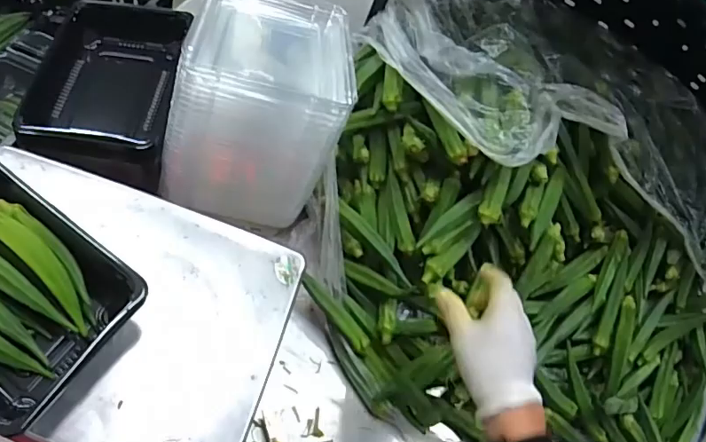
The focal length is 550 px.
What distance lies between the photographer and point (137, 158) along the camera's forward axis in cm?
47.0

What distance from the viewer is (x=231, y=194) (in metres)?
0.548

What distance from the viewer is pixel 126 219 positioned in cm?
41.4

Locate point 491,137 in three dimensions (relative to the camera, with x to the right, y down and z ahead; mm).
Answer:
(132, -80, 497)

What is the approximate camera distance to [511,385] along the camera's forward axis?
386 millimetres

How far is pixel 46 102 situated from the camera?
1.576 ft

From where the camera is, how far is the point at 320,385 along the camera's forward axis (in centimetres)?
51.2

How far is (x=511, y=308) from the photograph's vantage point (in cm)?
42.8

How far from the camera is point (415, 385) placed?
50.6 centimetres

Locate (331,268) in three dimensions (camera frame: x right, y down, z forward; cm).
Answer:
(-2.1, 4.7, 53.3)

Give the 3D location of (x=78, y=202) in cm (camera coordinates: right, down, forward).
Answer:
(-22.2, -2.1, 40.6)

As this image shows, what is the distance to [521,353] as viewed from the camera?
0.407 meters
